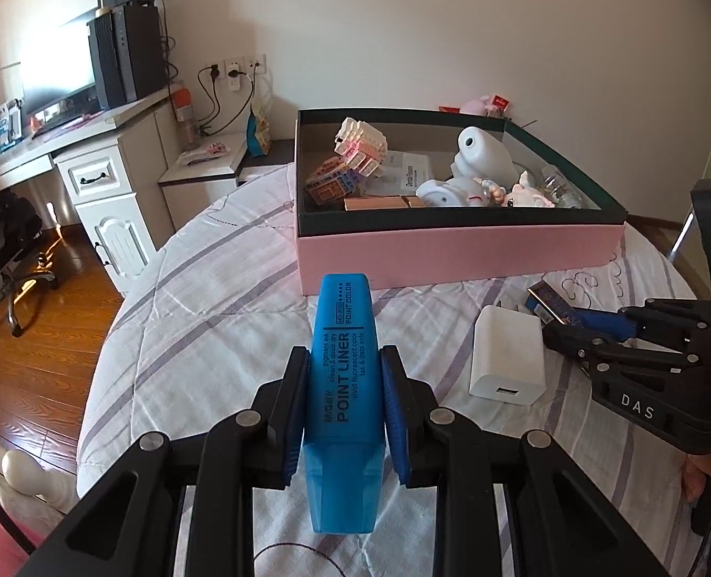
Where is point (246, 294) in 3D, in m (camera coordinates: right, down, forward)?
(-0.070, 0.004, 0.199)

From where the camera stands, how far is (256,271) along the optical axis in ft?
0.70

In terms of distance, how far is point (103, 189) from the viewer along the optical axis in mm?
757

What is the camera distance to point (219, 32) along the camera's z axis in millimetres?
878

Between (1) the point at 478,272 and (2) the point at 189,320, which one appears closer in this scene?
(2) the point at 189,320

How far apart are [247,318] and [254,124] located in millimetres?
1082

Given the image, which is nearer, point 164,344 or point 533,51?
point 164,344

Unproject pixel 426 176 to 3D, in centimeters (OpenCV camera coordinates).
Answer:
(6.0, -9.3, 25.4)

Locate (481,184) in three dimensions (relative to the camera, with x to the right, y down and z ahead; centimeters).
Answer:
(10.1, -8.1, 23.3)

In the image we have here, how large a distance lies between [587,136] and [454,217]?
73.05 inches

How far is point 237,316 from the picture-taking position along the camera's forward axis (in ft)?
0.61

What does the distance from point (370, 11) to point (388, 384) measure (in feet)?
4.44

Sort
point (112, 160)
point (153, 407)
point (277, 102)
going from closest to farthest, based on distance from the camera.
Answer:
point (153, 407) → point (112, 160) → point (277, 102)

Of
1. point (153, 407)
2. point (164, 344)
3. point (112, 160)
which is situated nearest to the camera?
point (153, 407)

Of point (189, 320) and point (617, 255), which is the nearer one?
point (189, 320)

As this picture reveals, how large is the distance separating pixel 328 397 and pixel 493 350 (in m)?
0.10

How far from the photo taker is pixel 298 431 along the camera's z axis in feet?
0.27

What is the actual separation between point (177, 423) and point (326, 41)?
1.32 meters

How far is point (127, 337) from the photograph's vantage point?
6.61 inches

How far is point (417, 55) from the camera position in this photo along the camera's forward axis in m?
1.05

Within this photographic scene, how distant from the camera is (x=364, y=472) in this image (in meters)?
0.09

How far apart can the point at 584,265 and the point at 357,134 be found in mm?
224

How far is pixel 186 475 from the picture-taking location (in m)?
0.06
